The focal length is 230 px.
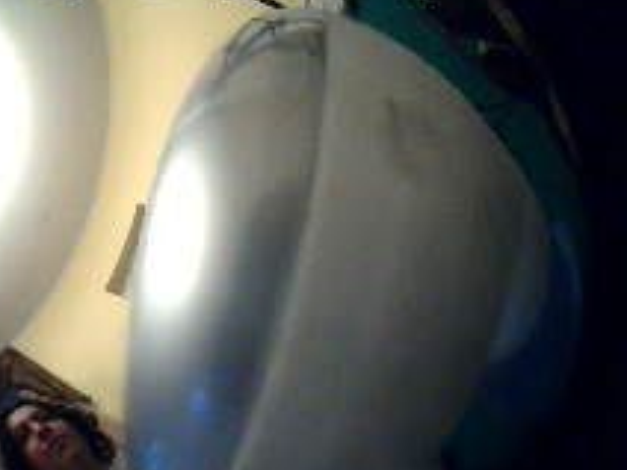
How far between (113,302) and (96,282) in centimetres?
50.3

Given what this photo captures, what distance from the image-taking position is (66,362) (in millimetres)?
1339

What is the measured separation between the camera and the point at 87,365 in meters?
1.498

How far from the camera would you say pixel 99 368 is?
157.4 cm

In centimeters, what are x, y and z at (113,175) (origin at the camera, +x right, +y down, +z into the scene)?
(-300.3, -107.2, 262.3)

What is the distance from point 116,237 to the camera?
2676 mm

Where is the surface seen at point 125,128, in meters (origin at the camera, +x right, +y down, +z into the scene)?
(-2.665, -1.812, 2.546)

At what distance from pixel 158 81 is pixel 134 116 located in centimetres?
67.6

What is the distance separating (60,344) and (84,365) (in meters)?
0.484

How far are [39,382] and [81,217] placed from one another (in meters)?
2.674

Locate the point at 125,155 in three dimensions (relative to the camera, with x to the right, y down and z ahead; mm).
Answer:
(-2724, -1375, 2625)

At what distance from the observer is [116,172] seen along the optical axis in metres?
2.631

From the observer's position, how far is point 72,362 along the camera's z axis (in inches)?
54.92

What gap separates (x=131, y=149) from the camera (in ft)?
8.641

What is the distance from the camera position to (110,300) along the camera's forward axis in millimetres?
2195

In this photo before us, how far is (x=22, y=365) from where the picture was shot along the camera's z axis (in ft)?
2.705
